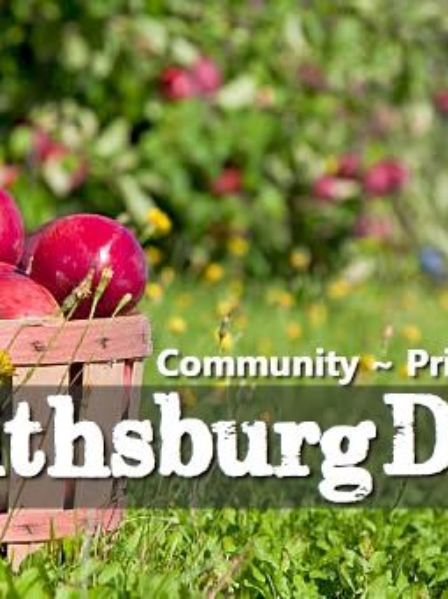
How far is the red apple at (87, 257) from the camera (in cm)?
259.8
